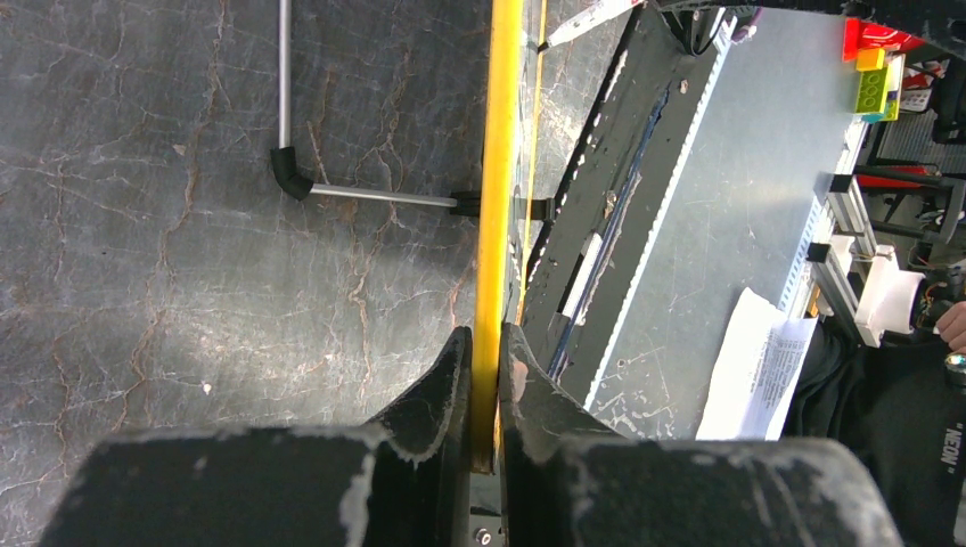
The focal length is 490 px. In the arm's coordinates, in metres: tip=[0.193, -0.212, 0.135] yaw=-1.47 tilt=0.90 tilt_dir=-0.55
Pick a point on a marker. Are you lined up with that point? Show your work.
Marker: pixel (562, 37)
Spot straight below the gripper: (327, 270)
Offset right in the picture: about 0.093 m
Offset up in the picture: about 0.110 m
Picture right, in the arm's axes = (cos(yaw), sin(yaw)) = (cos(-1.47), sin(-1.47)) = (0.101, -0.995)
Picture up, in the arm's axes = (-sin(yaw), cos(yaw)) = (0.995, 0.101)
Move = offset right * picture right + offset up * picture up = 0.093 * (0.101, -0.995) + 0.110 * (0.995, 0.101) = (0.119, -0.081) m
New position = tip + move = (0.193, -0.212) + (0.119, -0.081) = (0.312, -0.293) m
Distance to move = sqrt(0.119^2 + (-0.081)^2) = 0.144 m
Lined up (within 0.02 m)? 0.144 >= 0.02, so no
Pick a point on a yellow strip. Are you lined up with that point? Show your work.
Yellow strip: pixel (494, 188)
Spot straight below the gripper: (327, 270)
Offset right in the picture: about -0.025 m (measured parallel to the ground, though from here the point appears right of the landing spot)
Offset up in the picture: about 0.046 m
Picture right, in the arm's axes = (cos(yaw), sin(yaw)) = (cos(-1.47), sin(-1.47)) = (0.101, -0.995)
Picture up, in the arm's axes = (-sin(yaw), cos(yaw)) = (0.995, 0.101)
Move = offset right * picture right + offset up * picture up = -0.025 * (0.101, -0.995) + 0.046 * (0.995, 0.101) = (0.043, 0.030) m
New position = tip + move = (0.193, -0.212) + (0.043, 0.030) = (0.236, -0.182) m
Distance to move = sqrt(0.043^2 + 0.030^2) = 0.052 m
Lined up (within 0.02 m)? 0.052 >= 0.02, so no
